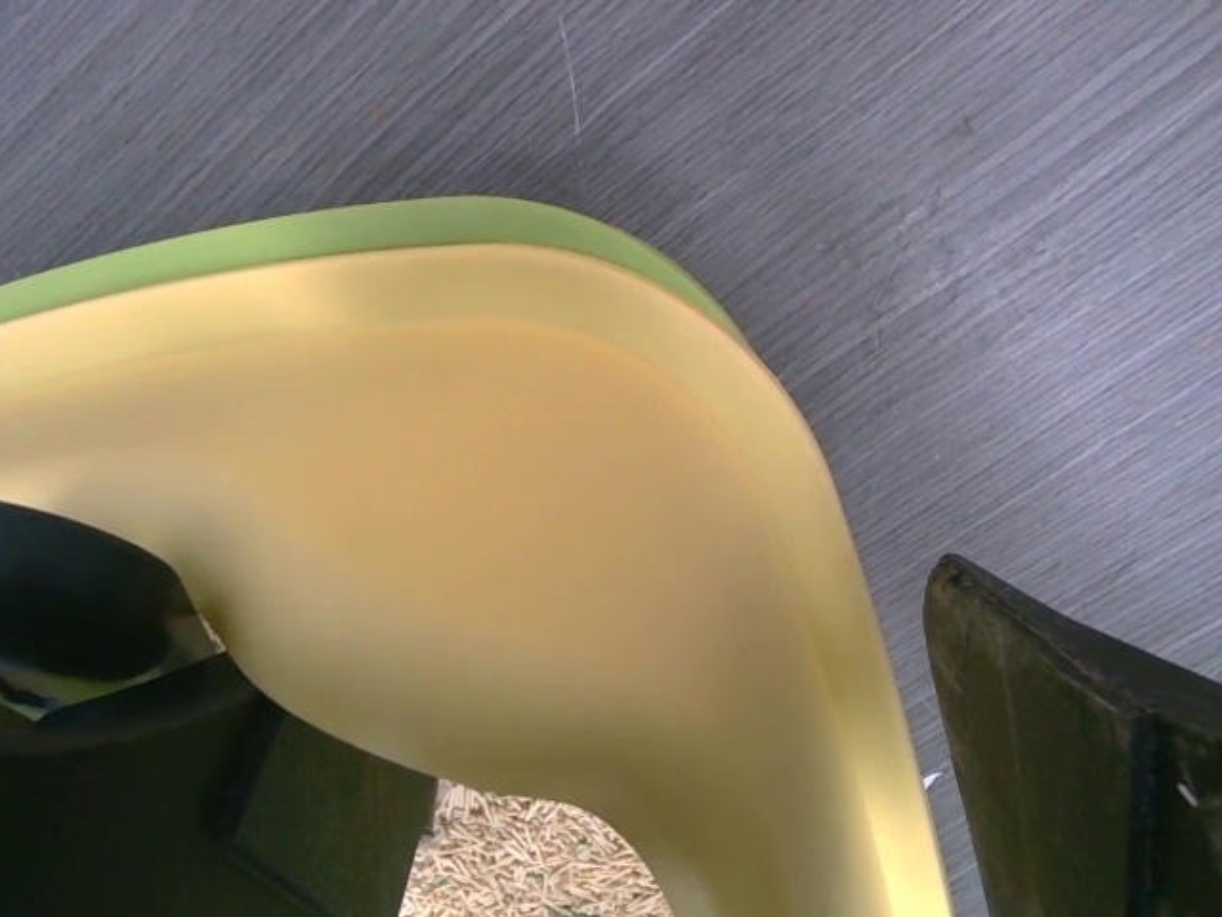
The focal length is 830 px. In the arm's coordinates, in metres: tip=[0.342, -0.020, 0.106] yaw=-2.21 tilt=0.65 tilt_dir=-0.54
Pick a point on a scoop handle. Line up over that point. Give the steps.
Scoop handle: at (29, 595)
Where the gripper would land: (724, 457)
Gap right in the picture ~ -0.068 m
Gap up in the picture ~ 0.018 m, after correcting for the viewing angle (in raw pixels, the point is below the landing spot)
Picture right, in the arm's axes = (cos(yaw), sin(yaw)) = (cos(-2.21), sin(-2.21)) = (-0.597, -0.803)
Picture up, in the arm's axes = (-sin(yaw), cos(yaw)) = (0.803, -0.597)
Move = gap right * picture right + gap up * picture up = -0.068 * (-0.597, -0.803) + 0.018 * (0.803, -0.597) = (0.055, 0.044) m
Target = tip + move = (0.342, -0.020) + (0.055, 0.044) = (0.397, 0.024) m
Distance to move = sqrt(0.055**2 + 0.044**2) = 0.070 m
Lined up before moving (within 0.02 m)? 0.070 >= 0.02, so no
